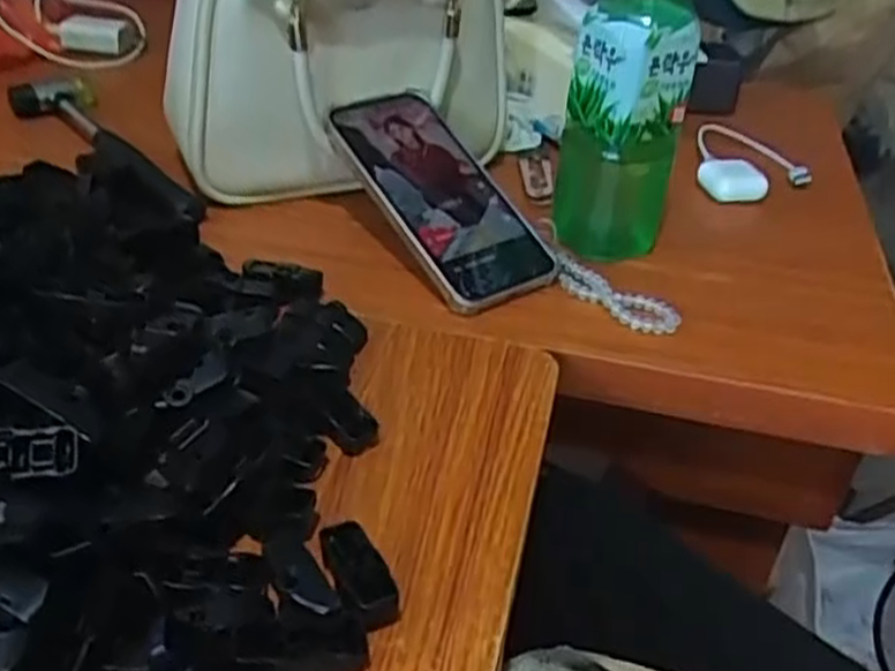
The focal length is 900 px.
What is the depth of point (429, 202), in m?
0.569
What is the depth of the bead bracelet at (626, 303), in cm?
54.4
